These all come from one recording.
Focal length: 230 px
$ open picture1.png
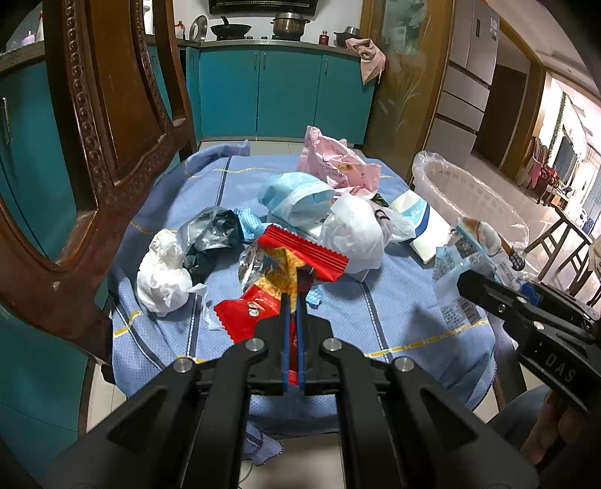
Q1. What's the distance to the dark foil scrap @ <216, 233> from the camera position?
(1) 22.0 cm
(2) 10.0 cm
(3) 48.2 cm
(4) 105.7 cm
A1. 1

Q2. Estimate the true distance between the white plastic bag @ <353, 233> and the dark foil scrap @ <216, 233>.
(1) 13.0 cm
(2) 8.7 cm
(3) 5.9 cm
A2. 1

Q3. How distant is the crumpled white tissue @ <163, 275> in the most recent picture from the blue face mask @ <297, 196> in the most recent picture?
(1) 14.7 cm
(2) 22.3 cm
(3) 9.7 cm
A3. 1

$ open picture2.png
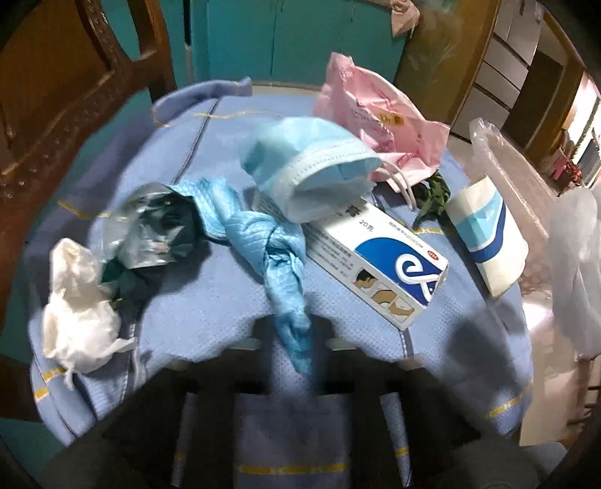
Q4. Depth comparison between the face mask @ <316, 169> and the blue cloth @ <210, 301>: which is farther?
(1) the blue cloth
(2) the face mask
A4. 1

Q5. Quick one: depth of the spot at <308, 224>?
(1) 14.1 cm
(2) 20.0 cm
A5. 1

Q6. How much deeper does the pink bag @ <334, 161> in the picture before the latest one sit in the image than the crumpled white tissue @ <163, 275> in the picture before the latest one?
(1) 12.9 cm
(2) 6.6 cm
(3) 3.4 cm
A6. 1

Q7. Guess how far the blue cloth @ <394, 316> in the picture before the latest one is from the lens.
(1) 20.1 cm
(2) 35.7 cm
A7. 1

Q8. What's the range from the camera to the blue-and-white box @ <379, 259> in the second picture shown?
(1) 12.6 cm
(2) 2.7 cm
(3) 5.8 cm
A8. 1

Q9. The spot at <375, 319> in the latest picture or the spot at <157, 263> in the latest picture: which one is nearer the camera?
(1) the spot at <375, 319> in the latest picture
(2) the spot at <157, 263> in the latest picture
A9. 2

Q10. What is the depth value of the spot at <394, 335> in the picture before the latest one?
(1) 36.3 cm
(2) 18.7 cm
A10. 2

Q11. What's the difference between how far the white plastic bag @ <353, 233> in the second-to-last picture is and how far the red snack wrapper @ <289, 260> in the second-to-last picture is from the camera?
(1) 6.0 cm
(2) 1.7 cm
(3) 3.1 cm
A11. 1

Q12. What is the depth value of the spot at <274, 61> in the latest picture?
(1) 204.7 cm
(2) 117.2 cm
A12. 2

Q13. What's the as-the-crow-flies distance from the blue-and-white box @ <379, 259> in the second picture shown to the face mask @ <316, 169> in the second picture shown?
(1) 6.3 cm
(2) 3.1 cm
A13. 1

